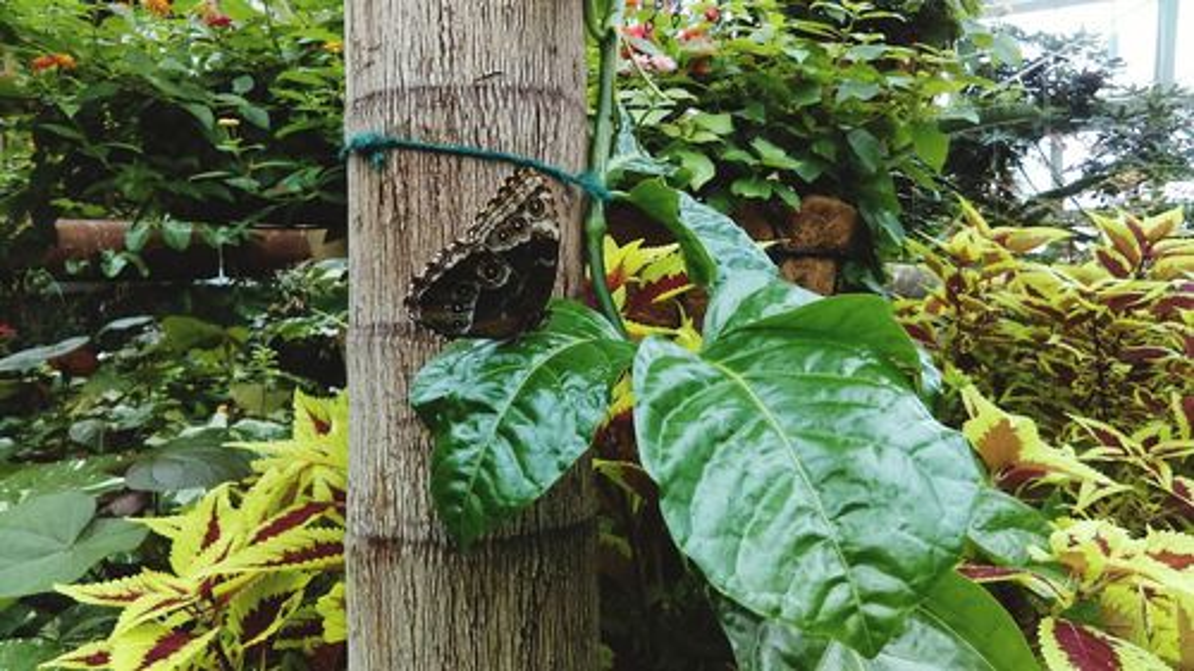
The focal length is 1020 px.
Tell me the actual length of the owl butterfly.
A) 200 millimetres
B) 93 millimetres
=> B
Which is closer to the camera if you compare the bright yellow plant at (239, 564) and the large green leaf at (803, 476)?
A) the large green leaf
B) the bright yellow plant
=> A
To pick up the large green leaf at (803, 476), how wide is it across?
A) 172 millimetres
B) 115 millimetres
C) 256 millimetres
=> A
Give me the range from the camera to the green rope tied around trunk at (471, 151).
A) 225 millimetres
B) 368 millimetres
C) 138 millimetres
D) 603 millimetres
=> D
